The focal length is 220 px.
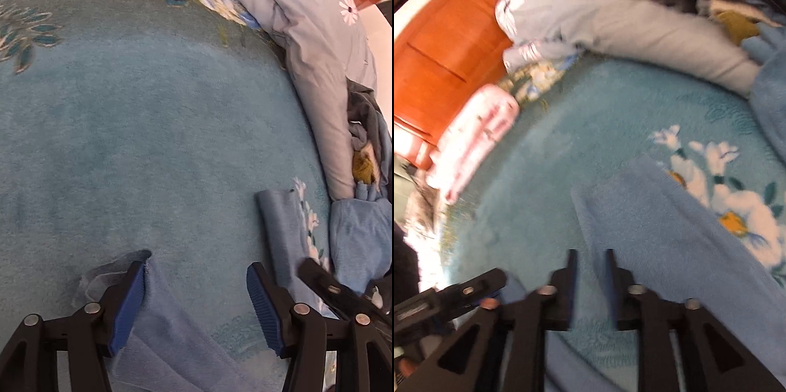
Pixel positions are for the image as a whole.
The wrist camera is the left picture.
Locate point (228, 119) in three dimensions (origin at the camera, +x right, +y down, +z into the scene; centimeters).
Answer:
(3.0, -7.1, 19.2)

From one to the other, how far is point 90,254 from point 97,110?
3.38 inches

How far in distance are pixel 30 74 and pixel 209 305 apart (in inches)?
7.96

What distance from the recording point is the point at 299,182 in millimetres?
261

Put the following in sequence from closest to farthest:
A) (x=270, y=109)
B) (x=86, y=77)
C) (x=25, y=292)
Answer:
(x=25, y=292)
(x=86, y=77)
(x=270, y=109)

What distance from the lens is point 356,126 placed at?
1.094 ft

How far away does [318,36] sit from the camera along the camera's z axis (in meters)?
0.242

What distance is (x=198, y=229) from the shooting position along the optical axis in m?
0.153

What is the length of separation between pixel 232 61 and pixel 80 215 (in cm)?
22.7

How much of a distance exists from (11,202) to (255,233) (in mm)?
186

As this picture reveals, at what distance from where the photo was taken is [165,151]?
0.146 metres

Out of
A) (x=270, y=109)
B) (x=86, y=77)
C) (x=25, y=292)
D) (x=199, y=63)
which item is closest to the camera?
(x=25, y=292)

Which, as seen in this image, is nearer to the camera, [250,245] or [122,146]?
[122,146]

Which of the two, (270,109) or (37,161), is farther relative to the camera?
(270,109)

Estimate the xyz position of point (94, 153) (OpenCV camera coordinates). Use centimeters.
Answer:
(-5.9, -2.5, 11.5)

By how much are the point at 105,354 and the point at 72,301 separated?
0.171 feet

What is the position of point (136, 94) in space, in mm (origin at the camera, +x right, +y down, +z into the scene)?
(-41, -72, 138)

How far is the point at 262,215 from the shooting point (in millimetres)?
200

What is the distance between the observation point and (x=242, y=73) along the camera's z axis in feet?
0.734

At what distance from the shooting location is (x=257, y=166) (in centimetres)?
20.6

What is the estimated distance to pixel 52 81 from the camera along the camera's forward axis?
0.101 meters

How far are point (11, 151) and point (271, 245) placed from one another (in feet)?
0.700

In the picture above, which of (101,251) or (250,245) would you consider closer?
(101,251)
